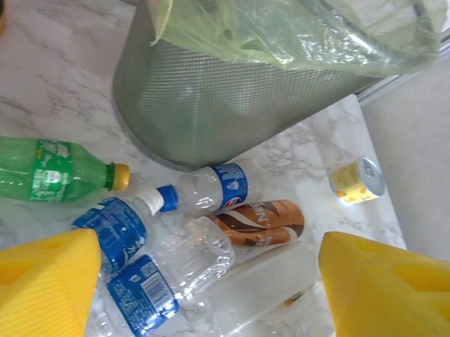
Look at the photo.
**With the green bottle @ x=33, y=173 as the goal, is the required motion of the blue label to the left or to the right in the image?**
Left

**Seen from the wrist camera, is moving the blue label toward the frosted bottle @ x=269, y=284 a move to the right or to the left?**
Right

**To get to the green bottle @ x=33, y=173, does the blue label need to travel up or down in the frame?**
Up

